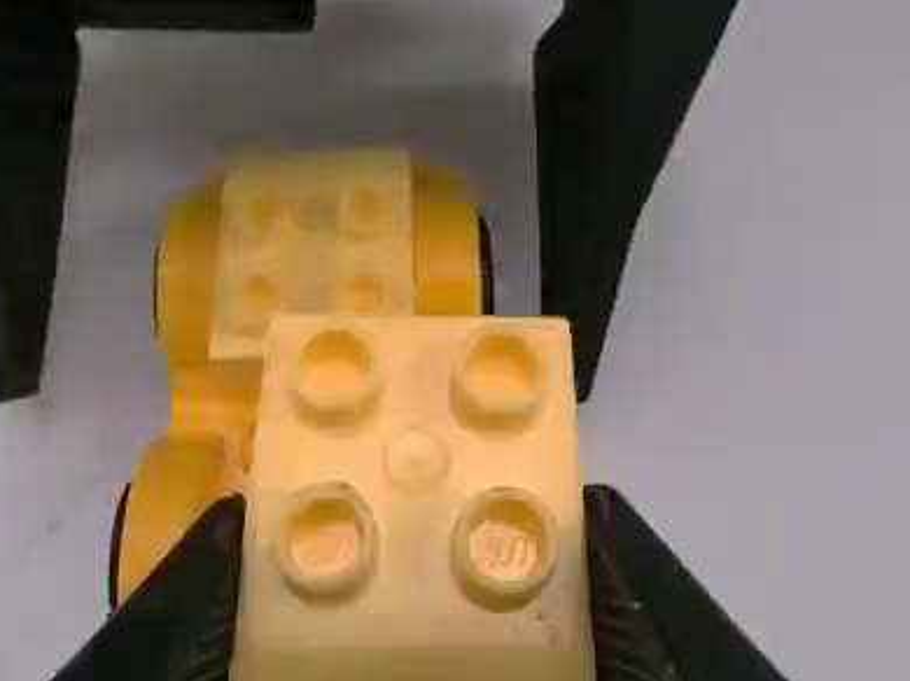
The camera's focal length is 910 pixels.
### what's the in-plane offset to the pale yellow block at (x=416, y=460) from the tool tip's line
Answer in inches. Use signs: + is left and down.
0.0, -0.5

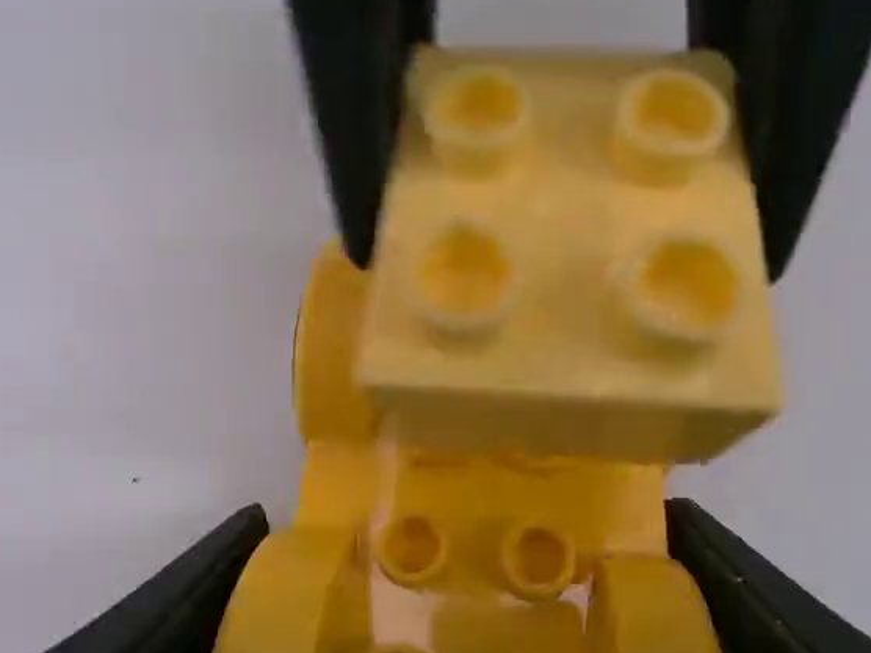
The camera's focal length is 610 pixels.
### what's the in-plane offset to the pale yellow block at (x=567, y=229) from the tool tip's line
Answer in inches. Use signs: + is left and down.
-0.3, -2.2

